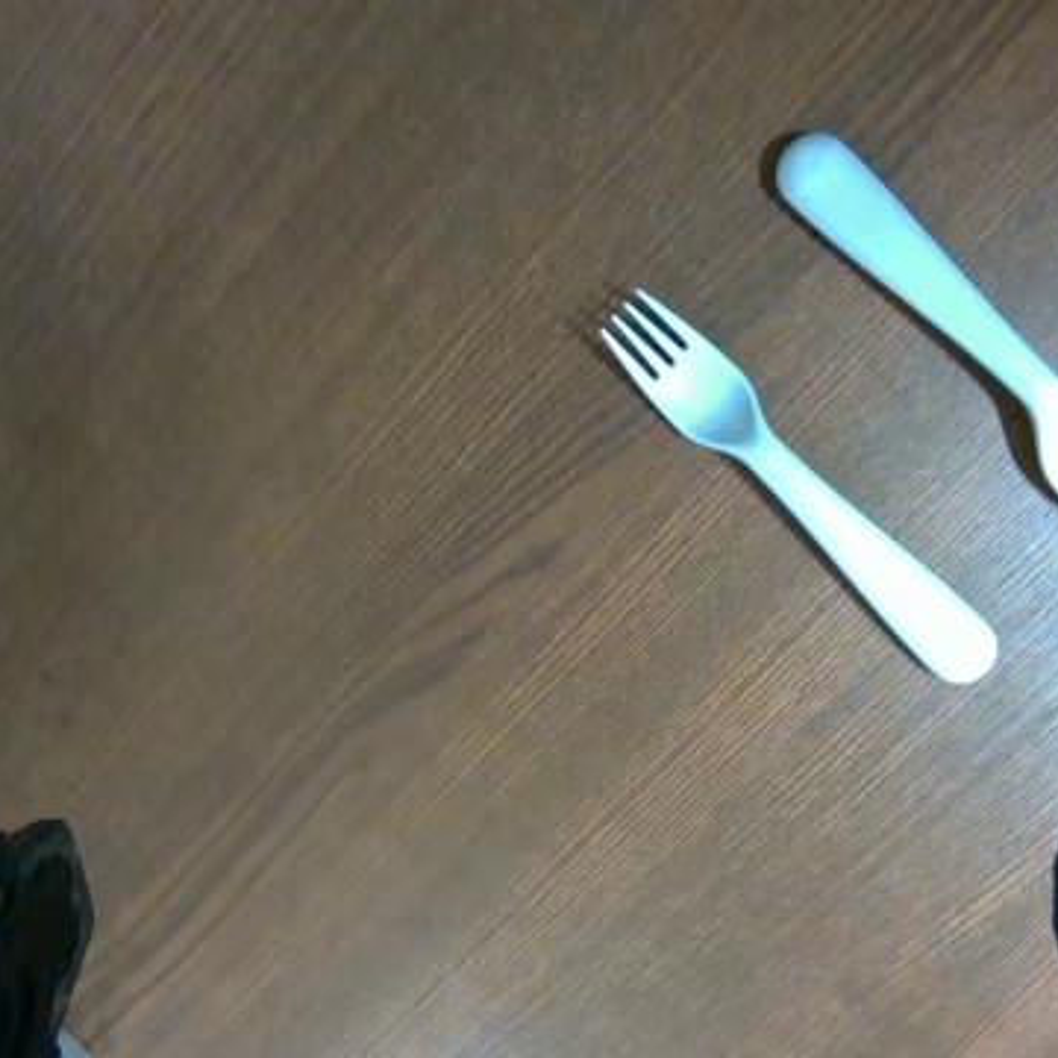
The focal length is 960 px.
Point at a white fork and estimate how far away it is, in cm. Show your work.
Location: (683, 371)
Edge pixels: (617, 310), (981, 674)
Apparent size = √((981 − 617)² + (674 − 310)²) = 515 px
Actual size ≈ 16.0 cm
Distance from the camera = focal length × actual size / apparent size = 960 × 16.0 / 515 = 29.8 cm
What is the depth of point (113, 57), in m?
0.296
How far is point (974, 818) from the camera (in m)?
0.311
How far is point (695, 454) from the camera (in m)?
0.300
